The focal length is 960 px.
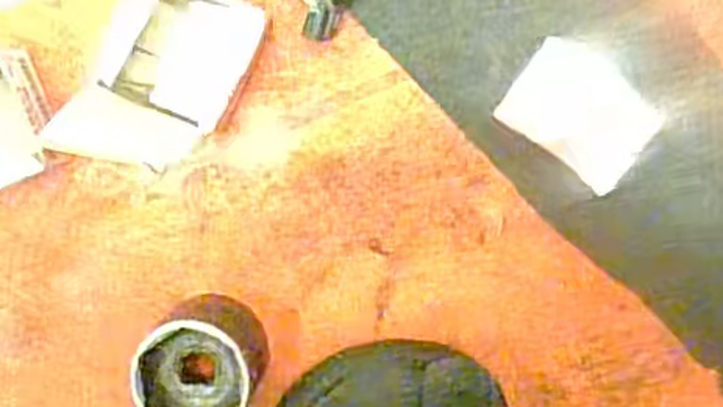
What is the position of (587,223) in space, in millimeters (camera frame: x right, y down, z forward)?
(99, 9, 424)

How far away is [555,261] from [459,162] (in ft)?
0.198

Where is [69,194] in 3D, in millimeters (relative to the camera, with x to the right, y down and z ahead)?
(-135, -4, 439)

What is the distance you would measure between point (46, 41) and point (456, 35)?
18.4 centimetres

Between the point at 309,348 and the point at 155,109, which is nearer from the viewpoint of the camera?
the point at 155,109

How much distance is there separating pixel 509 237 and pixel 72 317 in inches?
8.26

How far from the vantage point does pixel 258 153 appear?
429 mm

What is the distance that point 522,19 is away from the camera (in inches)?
16.44

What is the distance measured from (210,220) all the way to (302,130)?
0.060 meters

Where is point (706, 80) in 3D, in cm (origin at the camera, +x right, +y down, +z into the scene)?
(14.6, -5.3, 41.4)

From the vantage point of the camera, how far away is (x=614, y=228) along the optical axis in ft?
1.392

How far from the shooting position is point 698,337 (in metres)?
0.434

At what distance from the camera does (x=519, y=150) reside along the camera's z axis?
16.62 inches

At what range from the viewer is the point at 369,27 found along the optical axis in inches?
16.57

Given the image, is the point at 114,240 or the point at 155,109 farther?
the point at 114,240

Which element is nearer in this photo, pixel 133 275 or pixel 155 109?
pixel 155 109

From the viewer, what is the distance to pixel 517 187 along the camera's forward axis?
0.426 metres

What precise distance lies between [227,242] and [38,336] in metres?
0.106

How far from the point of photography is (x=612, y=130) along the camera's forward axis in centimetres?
40.9

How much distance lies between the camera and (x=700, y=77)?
0.415 metres

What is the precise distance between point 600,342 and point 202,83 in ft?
0.687
